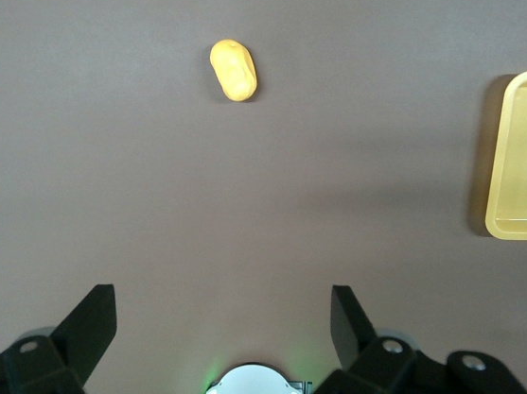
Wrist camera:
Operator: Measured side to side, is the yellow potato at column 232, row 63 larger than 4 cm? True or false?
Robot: true
